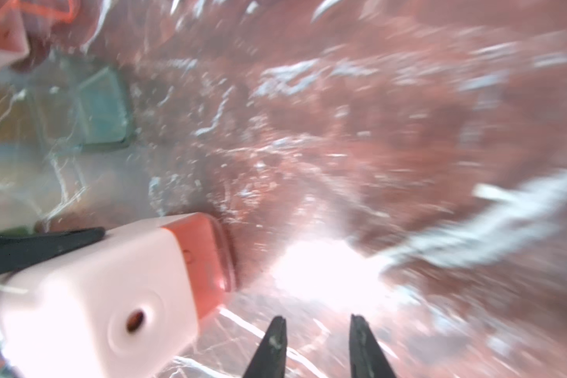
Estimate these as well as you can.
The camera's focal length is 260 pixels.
- Does reaching the red tray located at (205, 257) mean moving the hand left or right? Tell me briefly.
- Left, judging by the image.
- How far ahead of your fingertips is the red tray located at (205, 257), counting only the way the gripper faces? Use millimetres. Tell me briefly.
- Around 46 mm forward.
